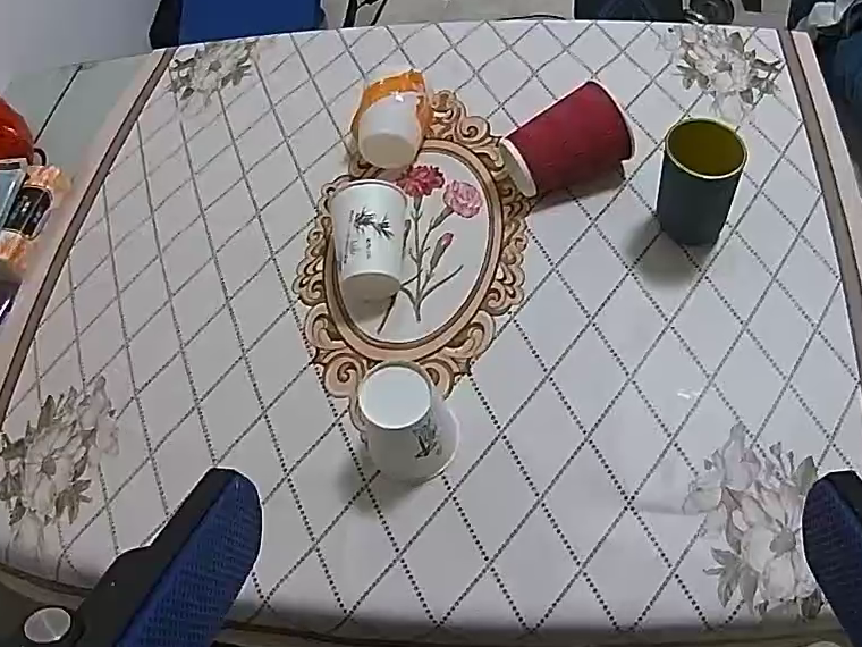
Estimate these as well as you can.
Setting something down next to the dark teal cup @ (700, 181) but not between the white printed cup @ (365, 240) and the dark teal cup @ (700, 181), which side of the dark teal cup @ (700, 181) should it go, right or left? Right.
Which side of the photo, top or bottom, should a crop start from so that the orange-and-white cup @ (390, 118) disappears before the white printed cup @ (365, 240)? Top.
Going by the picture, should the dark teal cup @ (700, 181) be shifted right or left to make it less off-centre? Left.
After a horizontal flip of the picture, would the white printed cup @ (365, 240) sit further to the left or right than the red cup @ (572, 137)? Right.
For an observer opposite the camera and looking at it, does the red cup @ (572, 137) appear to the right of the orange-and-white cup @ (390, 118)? No.
